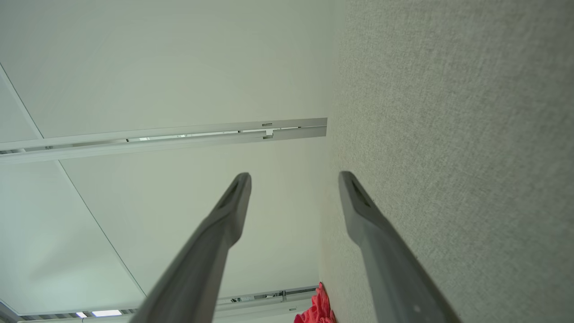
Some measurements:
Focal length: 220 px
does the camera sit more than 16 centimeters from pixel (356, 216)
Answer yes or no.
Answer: No.
